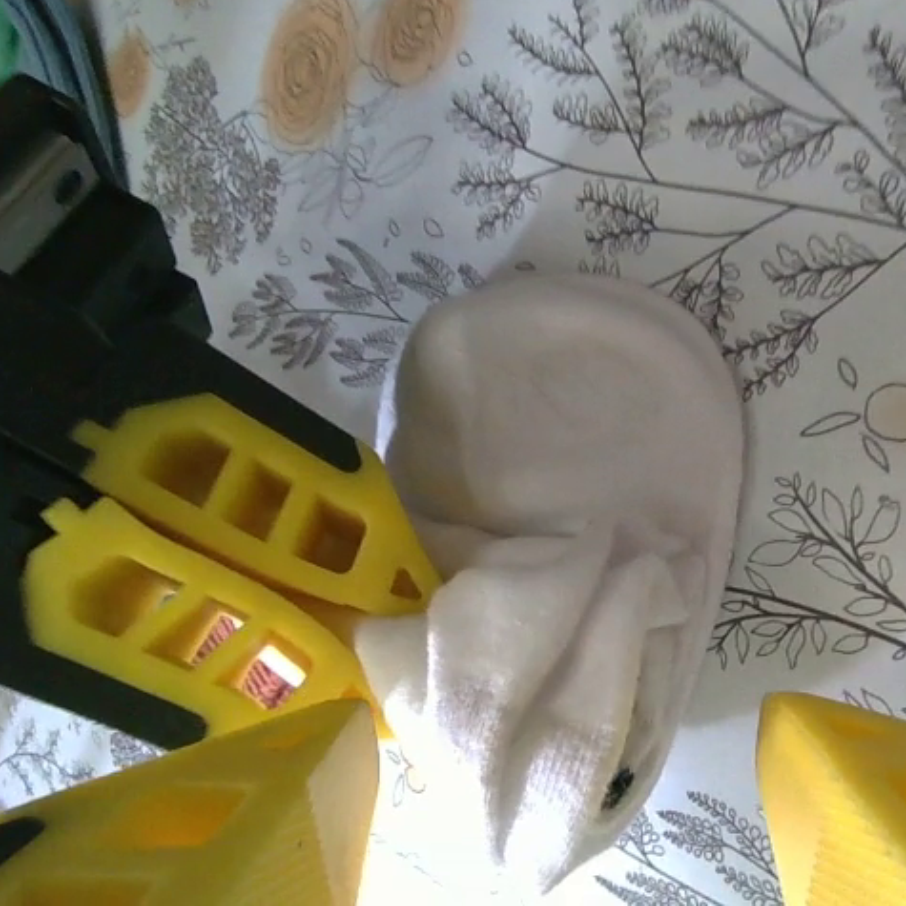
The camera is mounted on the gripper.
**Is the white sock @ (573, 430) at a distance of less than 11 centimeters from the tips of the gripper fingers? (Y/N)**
Y

